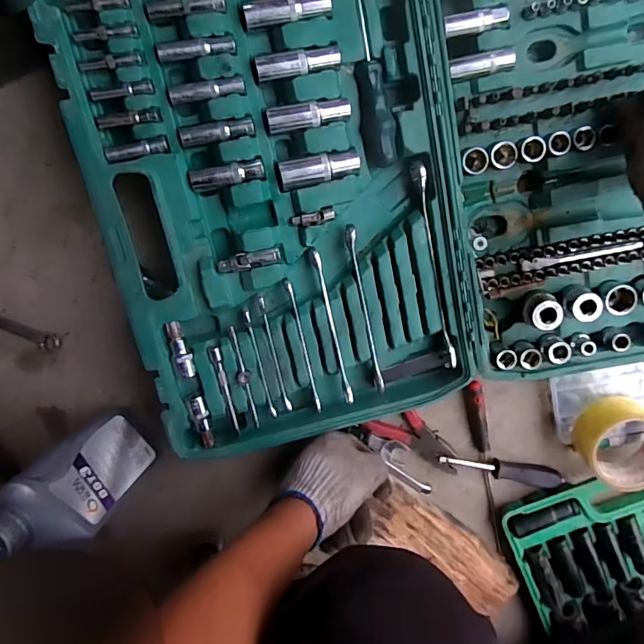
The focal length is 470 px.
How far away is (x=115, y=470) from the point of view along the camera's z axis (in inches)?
19.35

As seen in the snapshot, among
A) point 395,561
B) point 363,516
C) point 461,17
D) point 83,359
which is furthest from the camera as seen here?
point 83,359

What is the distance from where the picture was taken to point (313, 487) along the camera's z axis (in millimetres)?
448

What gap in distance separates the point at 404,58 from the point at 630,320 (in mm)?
367

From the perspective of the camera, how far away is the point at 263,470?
592 mm

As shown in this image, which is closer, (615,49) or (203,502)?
(615,49)

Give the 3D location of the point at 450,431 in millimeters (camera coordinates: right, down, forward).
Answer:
(155, 129, 557)

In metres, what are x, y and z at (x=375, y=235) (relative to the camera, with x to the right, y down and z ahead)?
(0.058, -0.093, 0.484)

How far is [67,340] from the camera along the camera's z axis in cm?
56.9

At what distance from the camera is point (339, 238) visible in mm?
475

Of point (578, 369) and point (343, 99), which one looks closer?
point (343, 99)

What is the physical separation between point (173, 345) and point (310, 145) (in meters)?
0.231

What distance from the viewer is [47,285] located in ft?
1.837

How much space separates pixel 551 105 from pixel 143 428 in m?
0.576

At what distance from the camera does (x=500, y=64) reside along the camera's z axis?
16.40 inches

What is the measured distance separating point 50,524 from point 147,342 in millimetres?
161

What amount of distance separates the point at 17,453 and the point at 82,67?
459 mm

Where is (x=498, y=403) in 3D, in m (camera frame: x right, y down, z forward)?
(0.210, 0.095, 0.544)

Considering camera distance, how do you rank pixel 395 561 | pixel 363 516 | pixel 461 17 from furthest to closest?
pixel 363 516
pixel 461 17
pixel 395 561

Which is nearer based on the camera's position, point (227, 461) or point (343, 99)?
point (343, 99)

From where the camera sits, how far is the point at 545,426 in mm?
547

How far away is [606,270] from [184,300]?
0.437 m

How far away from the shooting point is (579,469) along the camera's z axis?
0.546m
